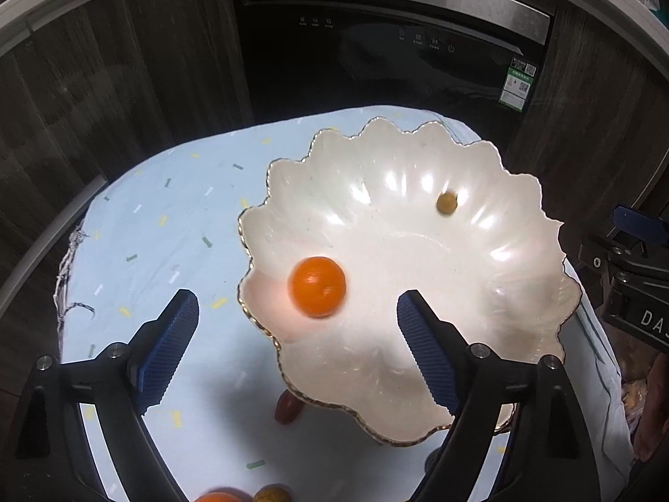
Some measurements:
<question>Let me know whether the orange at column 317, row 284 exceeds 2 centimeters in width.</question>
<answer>Yes.</answer>
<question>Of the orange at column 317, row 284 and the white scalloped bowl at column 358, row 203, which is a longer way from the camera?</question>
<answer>The white scalloped bowl.</answer>
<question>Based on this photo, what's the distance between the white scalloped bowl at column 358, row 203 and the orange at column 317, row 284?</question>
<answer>About 0.114 meters.</answer>
